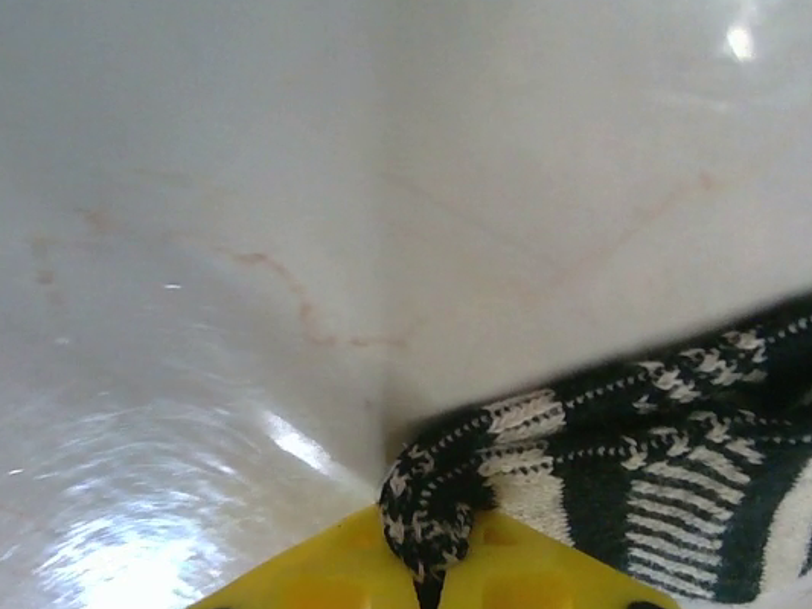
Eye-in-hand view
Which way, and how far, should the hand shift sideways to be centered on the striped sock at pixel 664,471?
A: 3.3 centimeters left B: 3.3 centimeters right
B: 3.3 centimeters right
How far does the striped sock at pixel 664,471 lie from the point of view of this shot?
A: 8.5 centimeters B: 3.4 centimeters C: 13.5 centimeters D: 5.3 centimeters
A: 8.5 centimeters
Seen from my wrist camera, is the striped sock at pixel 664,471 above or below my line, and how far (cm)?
1.5 centimeters up
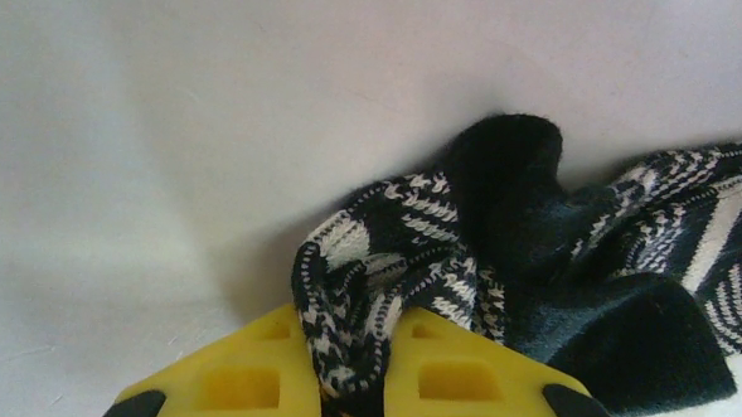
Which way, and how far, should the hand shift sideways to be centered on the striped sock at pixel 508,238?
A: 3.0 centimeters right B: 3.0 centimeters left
A: 3.0 centimeters right
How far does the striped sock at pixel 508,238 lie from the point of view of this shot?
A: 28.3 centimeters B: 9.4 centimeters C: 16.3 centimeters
B: 9.4 centimeters
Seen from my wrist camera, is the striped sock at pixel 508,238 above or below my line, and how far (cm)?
1.6 centimeters up
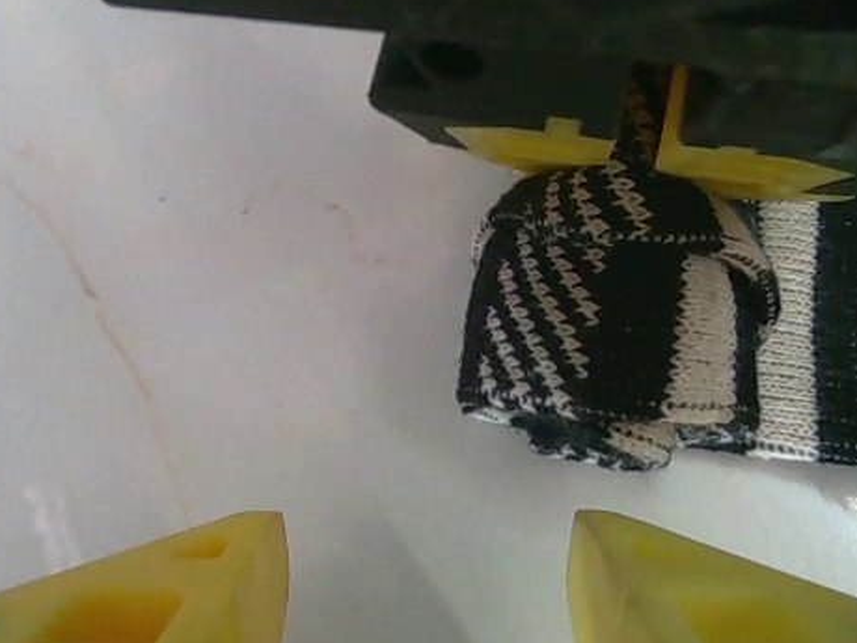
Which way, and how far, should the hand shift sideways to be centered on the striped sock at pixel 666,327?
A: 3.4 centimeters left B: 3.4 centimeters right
B: 3.4 centimeters right
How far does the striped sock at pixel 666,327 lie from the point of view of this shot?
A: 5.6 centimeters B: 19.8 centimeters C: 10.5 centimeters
C: 10.5 centimeters
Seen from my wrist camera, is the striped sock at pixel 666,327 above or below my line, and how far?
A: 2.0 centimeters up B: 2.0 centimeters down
A: 2.0 centimeters up
